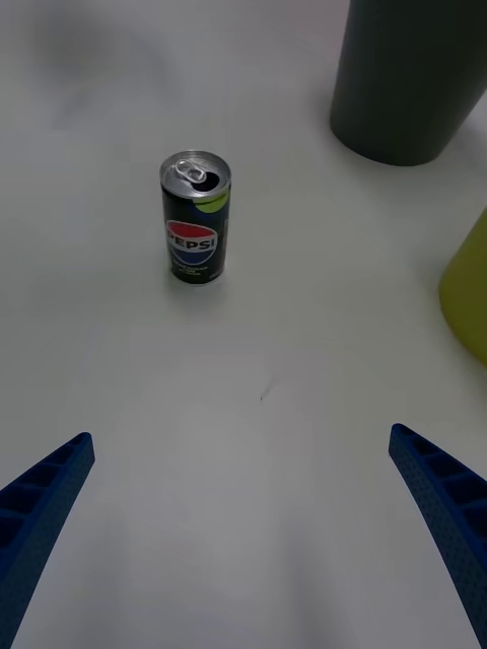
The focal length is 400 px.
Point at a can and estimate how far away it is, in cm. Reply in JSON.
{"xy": [195, 195], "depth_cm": 27.4}
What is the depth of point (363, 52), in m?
0.414
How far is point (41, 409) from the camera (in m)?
0.279
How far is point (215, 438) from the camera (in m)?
0.284
